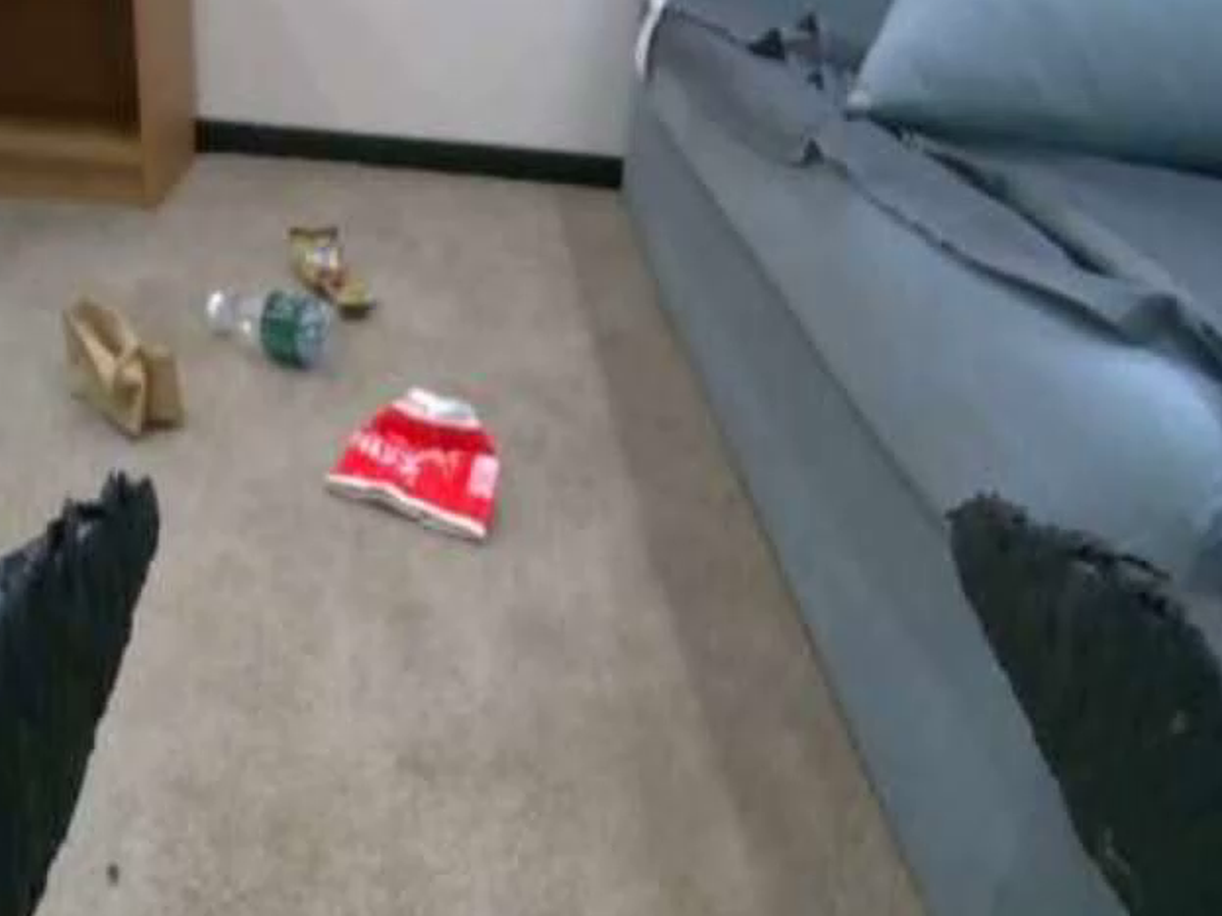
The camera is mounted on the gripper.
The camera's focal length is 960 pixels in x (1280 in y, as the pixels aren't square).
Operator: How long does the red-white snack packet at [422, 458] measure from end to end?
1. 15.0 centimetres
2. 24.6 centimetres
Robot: 1. 15.0 centimetres
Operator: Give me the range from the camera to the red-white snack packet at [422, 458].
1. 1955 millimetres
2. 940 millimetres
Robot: 2. 940 millimetres
